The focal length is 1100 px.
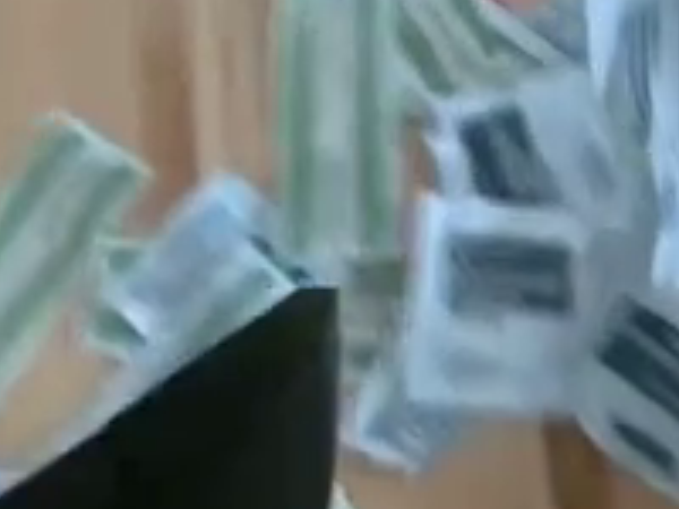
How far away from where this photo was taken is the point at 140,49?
0.327 m

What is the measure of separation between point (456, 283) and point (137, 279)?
8.7cm

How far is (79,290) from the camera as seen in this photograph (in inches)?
12.25

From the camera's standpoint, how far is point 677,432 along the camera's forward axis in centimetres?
28.7

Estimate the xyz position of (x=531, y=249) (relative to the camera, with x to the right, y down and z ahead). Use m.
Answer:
(0.054, -0.002, 0.300)

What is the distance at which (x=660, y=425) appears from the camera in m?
0.287

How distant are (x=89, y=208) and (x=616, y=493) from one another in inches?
6.45

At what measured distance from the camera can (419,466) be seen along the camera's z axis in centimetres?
29.7

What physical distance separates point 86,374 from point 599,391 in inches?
5.41

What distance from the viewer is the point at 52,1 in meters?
0.331

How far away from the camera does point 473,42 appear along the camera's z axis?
31.5 cm

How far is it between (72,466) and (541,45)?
264mm

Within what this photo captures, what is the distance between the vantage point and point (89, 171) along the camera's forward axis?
317mm

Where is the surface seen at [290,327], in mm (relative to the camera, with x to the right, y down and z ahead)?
(-4, 6, 95)

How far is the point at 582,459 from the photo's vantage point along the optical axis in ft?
0.967

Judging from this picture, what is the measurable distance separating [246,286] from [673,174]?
170mm

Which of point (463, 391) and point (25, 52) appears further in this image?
point (25, 52)

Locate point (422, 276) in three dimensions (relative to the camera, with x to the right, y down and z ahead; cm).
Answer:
(2.3, 0.6, 29.7)

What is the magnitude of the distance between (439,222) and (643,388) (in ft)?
0.231
